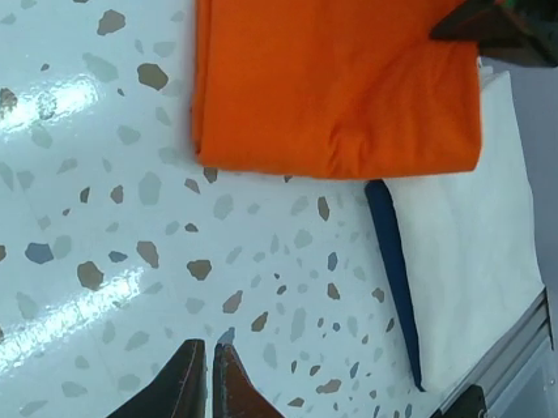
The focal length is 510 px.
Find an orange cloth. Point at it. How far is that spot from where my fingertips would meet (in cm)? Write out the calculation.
Where the fingertips would meet: at (208, 349), depth ≈ 14.8 cm
Orange cloth: at (326, 81), depth ≈ 36.8 cm
Ahead = object depth − fingertip depth = 36.8 − 14.8 = 22.0 cm
Right of the fingertips ≈ 7.3 cm
Down from the fingertips ≈ -15.8 cm
Straight-line distance = √(ahead² + right² + down²) = √(22.0² + 7.3² + (-15.8)²) = 28.1 cm
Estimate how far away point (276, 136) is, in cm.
35.2
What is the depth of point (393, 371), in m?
0.495
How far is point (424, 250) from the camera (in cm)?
42.6
